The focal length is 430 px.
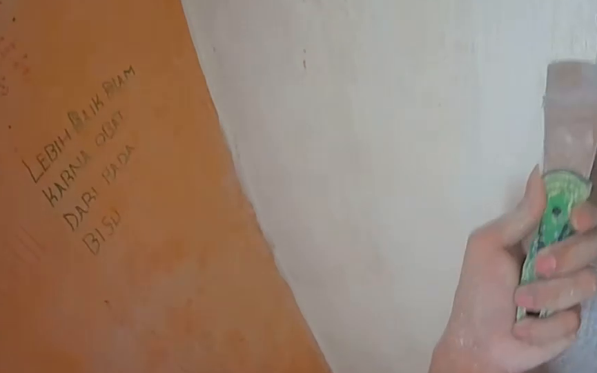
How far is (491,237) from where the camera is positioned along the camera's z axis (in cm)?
23.0

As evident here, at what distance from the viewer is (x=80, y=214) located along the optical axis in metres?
0.297

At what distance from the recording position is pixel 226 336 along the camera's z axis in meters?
0.448

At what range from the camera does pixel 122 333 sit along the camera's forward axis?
1.084 ft

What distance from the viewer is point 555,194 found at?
0.223 metres

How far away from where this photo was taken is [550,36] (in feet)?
0.753

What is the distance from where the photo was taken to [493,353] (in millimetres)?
221

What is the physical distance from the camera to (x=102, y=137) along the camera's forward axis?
0.310 m

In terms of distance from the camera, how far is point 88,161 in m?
0.301
